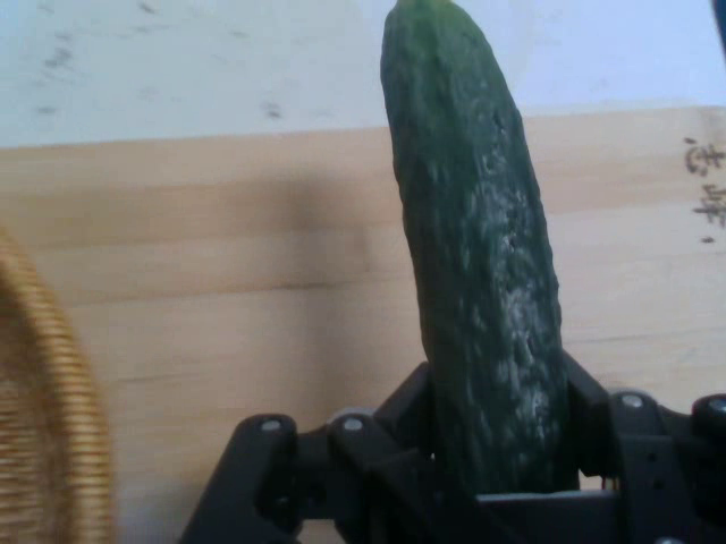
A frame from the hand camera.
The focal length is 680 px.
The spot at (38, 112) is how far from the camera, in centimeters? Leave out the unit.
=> 28.9
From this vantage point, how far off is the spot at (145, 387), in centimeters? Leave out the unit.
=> 25.4
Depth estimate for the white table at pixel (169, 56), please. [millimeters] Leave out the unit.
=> 300
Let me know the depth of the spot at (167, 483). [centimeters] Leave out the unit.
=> 24.7
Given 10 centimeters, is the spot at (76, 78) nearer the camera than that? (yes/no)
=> No.
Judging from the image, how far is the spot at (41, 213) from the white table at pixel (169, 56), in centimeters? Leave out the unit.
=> 8.8
